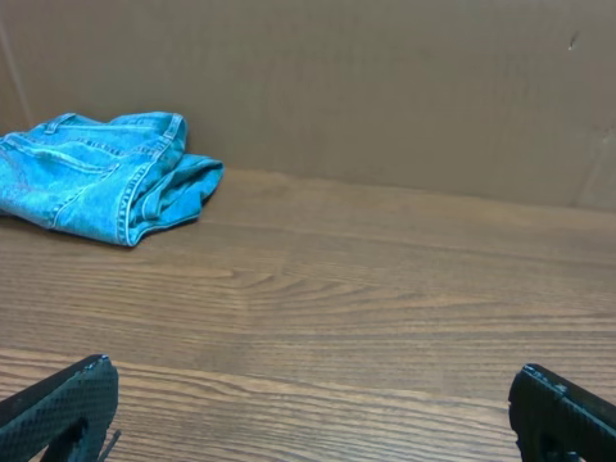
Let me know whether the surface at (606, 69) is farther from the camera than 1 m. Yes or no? No.
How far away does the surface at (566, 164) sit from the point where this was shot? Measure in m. 0.581 m.
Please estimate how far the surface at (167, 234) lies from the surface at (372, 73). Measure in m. 0.324 m.
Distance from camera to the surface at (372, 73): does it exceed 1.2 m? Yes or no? No.
